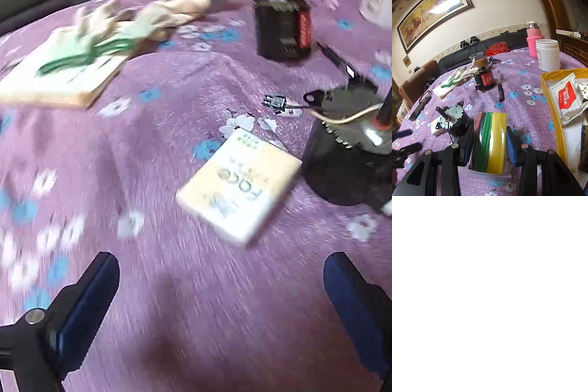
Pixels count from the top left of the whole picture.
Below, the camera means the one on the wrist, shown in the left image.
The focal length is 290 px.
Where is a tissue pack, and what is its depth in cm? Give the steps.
Position in the image: (240, 183)
Edges: (209, 158), (275, 210)
Apparent size = √((275 − 209)² + (210 − 158)²) = 84 px
Real size ≈ 5.0 cm
Distance = focal length × real size / apparent size = 290 × 5.0 / 84 = 17.3 cm
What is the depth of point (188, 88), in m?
0.245
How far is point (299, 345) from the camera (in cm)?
12.5
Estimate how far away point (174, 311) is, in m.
0.138
